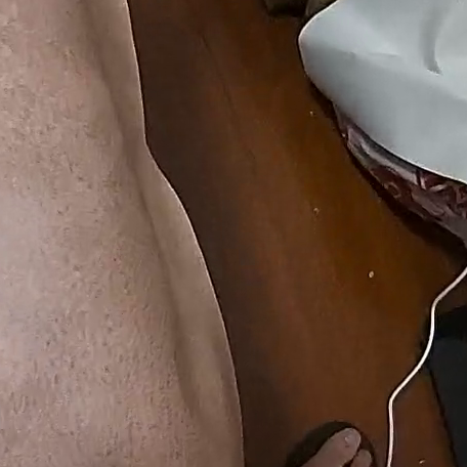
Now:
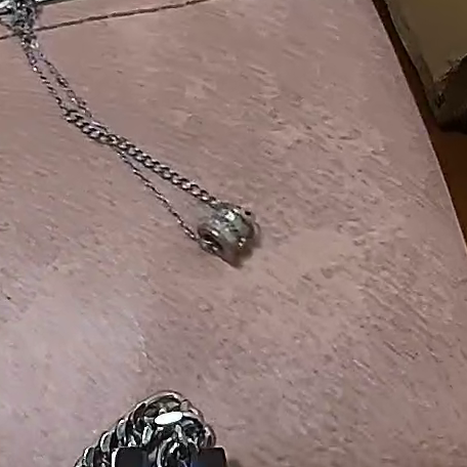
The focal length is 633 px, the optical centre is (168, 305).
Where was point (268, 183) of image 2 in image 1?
out of view
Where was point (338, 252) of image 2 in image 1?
out of view
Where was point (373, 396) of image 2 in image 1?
out of view
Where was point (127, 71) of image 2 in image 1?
out of view
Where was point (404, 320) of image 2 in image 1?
[20, 144]
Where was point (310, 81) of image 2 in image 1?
out of view
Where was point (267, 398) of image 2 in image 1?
out of view
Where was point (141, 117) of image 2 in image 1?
out of view
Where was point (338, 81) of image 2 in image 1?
out of view
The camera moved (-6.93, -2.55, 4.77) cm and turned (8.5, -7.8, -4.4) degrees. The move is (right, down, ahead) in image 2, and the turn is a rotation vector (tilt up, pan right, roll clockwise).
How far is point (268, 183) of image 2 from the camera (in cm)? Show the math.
Match in image 1: out of view, so can't triangulate
Depth by eye ≈ 14.8 cm
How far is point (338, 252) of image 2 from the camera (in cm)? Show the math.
Match in image 1: out of view, so can't triangulate
Depth by eye ≈ 14.2 cm
